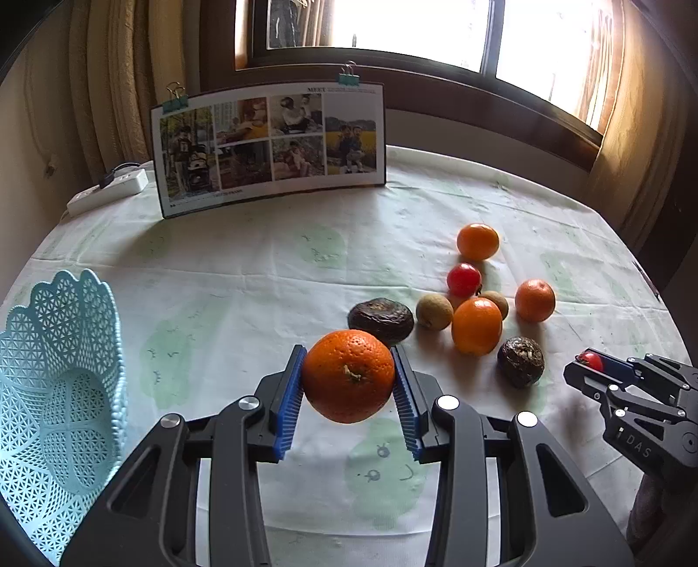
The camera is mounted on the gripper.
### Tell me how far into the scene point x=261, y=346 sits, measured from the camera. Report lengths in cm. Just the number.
16.8

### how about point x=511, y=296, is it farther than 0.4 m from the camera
nope

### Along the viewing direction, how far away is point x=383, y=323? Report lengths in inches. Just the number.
6.3

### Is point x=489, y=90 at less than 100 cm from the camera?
yep

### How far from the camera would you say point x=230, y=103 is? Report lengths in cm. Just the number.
23.5

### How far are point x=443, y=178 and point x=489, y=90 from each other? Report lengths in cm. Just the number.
55.7

